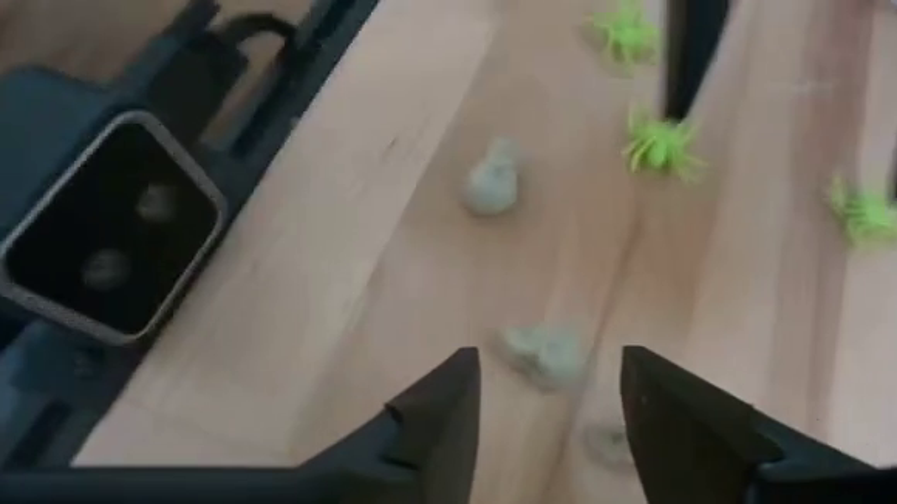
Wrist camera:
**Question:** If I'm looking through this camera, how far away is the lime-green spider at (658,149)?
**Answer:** 170 millimetres

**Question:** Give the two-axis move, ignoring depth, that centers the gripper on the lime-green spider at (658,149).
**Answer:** right by 42 millimetres; up by 37 millimetres

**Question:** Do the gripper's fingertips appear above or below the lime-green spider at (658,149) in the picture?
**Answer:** below

